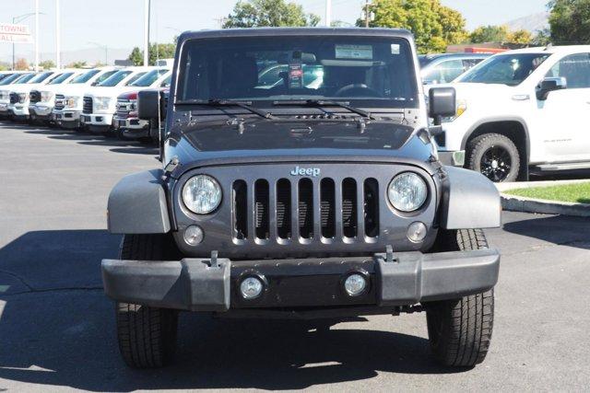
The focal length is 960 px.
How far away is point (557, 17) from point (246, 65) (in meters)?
55.6

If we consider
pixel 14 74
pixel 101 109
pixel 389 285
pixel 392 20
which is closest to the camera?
pixel 389 285

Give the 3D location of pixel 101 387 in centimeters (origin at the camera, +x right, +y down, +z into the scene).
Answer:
(-101, 100, 502)

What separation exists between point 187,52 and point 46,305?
211cm

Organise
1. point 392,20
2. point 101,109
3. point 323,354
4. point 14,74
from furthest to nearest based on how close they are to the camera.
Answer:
point 392,20
point 14,74
point 101,109
point 323,354

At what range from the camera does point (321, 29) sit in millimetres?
6305

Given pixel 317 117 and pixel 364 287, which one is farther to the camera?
pixel 317 117

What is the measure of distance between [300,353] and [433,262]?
139cm

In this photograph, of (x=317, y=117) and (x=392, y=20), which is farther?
(x=392, y=20)

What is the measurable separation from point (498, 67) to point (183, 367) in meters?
8.91

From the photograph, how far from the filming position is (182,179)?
15.6 ft

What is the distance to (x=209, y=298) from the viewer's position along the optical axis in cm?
447

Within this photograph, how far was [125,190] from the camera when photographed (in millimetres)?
4812

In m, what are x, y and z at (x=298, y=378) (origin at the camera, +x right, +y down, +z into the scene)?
(0.02, 0.98, 5.16)

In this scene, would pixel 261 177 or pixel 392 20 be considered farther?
pixel 392 20

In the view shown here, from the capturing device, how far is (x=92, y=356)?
5.59 metres

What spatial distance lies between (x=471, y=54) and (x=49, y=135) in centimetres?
1366

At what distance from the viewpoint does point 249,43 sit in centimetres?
623

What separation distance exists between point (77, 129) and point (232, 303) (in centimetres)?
2504

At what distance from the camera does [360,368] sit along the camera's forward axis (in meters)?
5.32

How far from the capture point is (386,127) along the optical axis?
18.2 ft

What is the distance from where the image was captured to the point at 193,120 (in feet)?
19.4

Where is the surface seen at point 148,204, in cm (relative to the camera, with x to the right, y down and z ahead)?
(-72, 4, 470)
